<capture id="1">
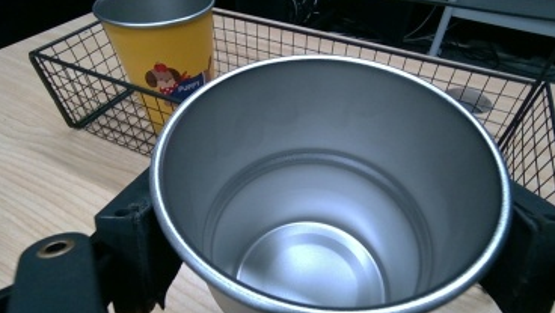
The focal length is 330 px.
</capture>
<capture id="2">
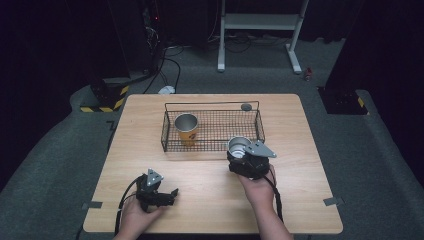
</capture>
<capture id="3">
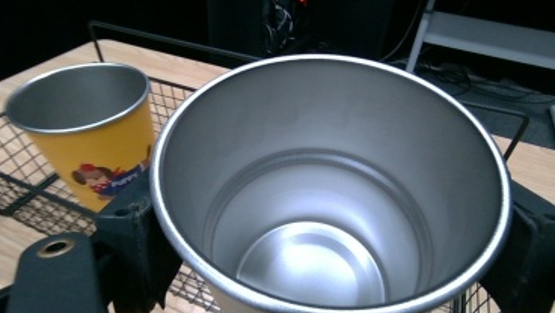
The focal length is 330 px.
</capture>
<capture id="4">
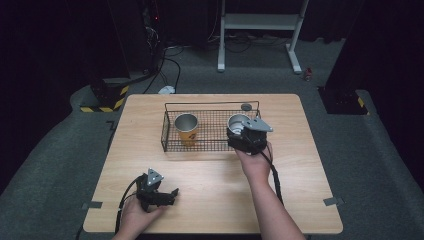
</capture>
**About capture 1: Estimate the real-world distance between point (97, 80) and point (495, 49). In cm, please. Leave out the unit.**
199.7

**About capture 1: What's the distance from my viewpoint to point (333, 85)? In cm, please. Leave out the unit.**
9.3

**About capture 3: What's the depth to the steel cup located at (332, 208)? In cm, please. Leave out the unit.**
11.5

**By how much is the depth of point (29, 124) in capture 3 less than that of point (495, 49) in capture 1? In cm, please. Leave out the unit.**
151.1

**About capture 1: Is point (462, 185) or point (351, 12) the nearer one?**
point (462, 185)

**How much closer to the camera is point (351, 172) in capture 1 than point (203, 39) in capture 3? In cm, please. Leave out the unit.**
141.1

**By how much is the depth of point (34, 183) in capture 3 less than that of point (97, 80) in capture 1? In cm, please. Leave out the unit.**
6.8

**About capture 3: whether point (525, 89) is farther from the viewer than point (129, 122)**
Yes.

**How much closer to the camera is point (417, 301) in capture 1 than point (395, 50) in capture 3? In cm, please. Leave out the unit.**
174.5

